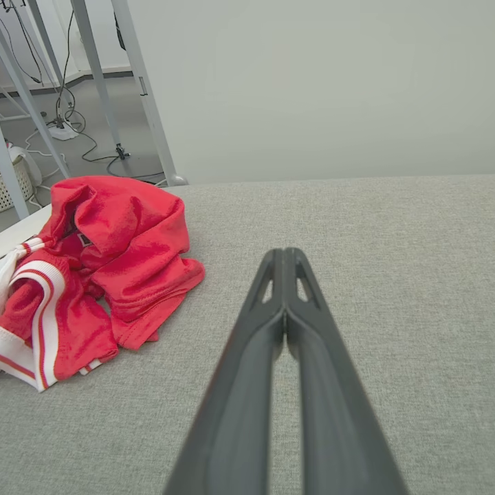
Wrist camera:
Input: What's the overall length of the garment seen at (x=115, y=239)? Use a full sentence.
Output: End to end, the garment seen at (x=115, y=239) spans about 0.17 meters.
Input: Planning a pinch grasp on the garment seen at (x=115, y=239): how wide is it? Use a full sentence.
Output: The width across the garment seen at (x=115, y=239) works out to 0.11 meters.
